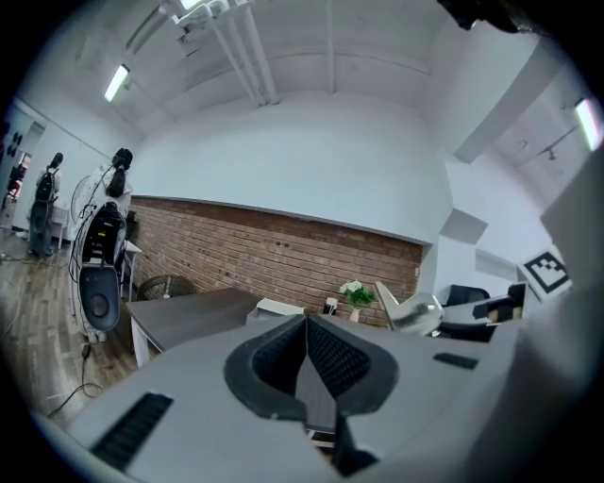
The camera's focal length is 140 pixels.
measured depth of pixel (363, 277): 38.2 inches
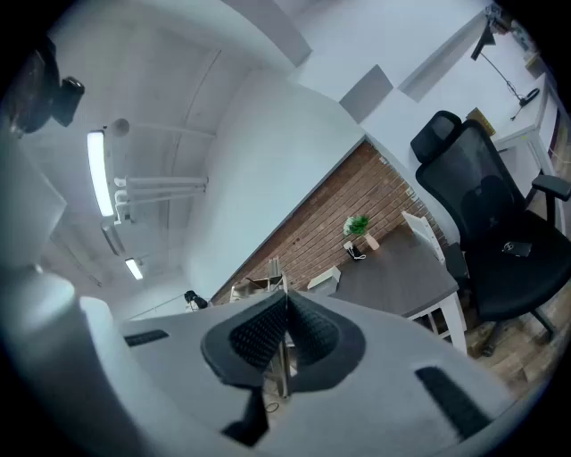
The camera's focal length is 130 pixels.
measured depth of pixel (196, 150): 64.0 inches
